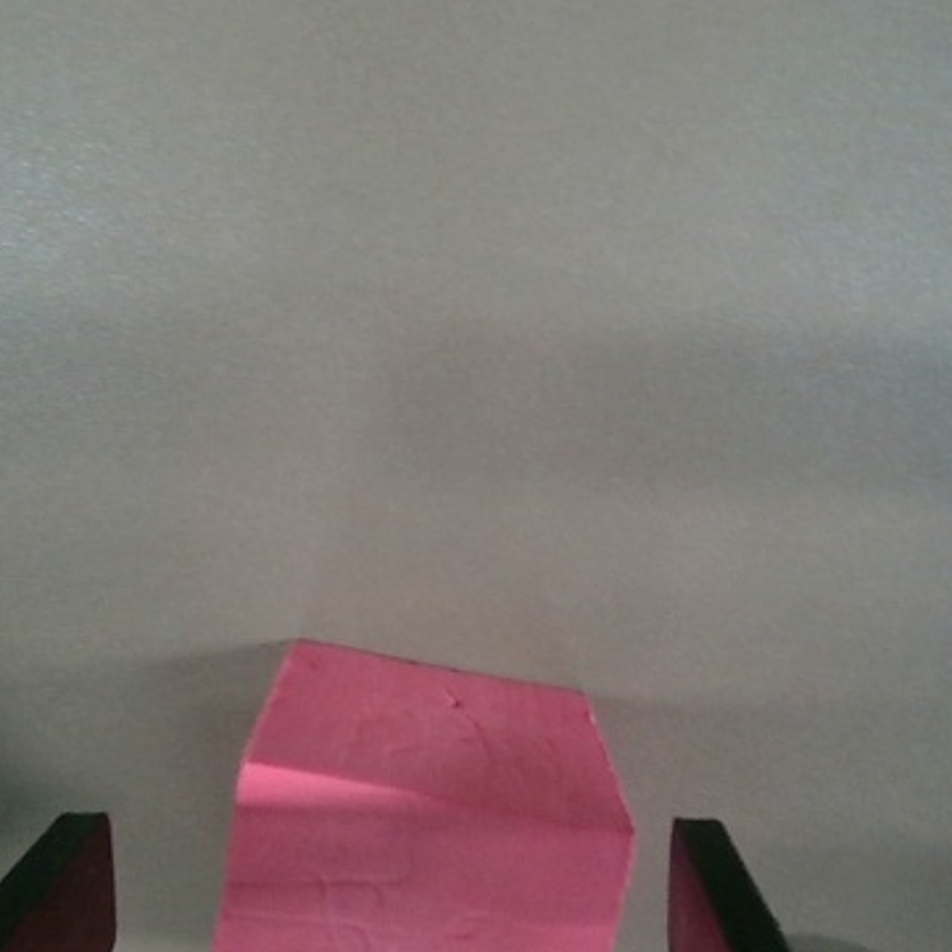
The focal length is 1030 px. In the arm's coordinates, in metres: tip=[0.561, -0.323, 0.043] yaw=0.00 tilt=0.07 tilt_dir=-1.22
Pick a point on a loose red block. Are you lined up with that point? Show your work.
Loose red block: at (423, 911)
Spot straight below the gripper: (389, 883)
Error right in the image ≈ 0.006 m
Error up in the image ≈ 0.001 m
Image right, in the arm's axes = (cos(yaw), sin(yaw)) = (cos(0.00), sin(0.00)) = (1.000, 0.000)
Image up, in the arm's axes = (-sin(yaw), cos(yaw)) = (0.000, 1.000)
Move = error right * image right + error up * image up = 0.006 * (1.000, 0.000) + 0.001 * (0.000, 1.000) = (0.006, 0.001) m
Goal = tip + move = (0.561, -0.323) + (0.006, 0.001) = (0.567, -0.322) m
Distance to move = sqrt(0.006^2 + 0.001^2) = 0.006 m
Lined up (within 0.02 m)? 0.006 < 0.02, so yes
